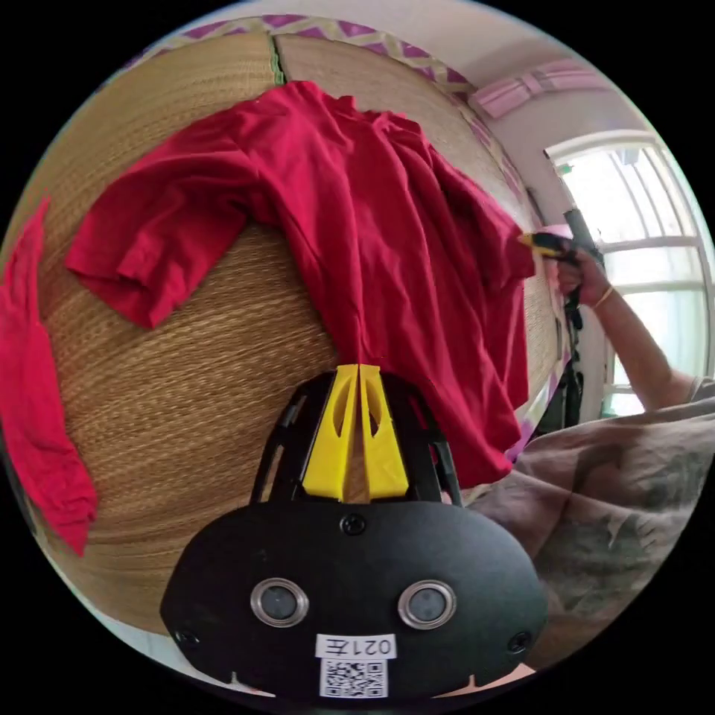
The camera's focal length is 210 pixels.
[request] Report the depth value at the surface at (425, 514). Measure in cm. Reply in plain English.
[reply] From where the picture was taken, the surface at (425, 514) is about 4.8 cm away.
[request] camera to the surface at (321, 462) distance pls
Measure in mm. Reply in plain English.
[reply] The distance from the camera to the surface at (321, 462) is 70 mm.
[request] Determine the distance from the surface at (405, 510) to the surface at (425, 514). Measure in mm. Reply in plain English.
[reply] The 3D distance between the surface at (405, 510) and the surface at (425, 514) comes to 6 mm.
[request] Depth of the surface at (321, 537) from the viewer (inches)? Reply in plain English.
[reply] The camera is separated from the surface at (321, 537) by 1.7 in.
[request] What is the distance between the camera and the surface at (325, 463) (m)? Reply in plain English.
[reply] From the viewpoint of this photo, the surface at (325, 463) is 0.070 m away.
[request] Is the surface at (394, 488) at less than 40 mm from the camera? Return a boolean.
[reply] False
